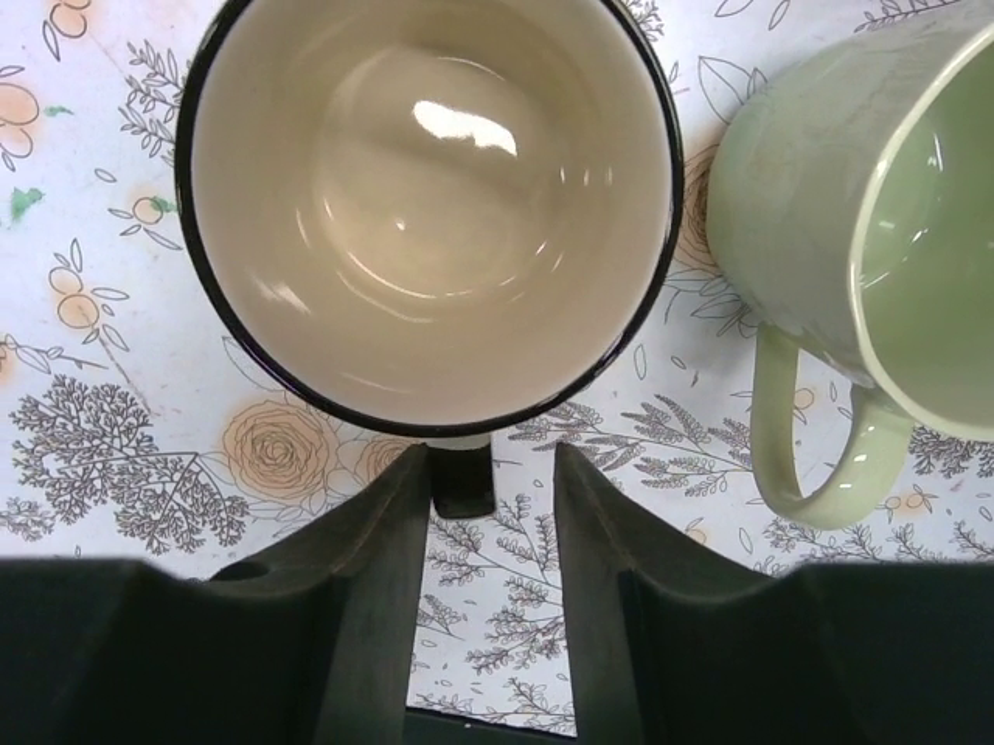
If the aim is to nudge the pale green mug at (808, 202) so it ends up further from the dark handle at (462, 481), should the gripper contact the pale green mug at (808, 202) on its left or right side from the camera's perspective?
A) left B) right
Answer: A
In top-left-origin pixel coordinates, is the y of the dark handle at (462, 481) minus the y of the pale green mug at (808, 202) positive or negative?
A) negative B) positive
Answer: B
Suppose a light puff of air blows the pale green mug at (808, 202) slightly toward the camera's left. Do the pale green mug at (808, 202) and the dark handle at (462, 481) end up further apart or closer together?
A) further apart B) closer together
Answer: B
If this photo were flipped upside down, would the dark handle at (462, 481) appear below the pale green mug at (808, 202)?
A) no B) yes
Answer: A
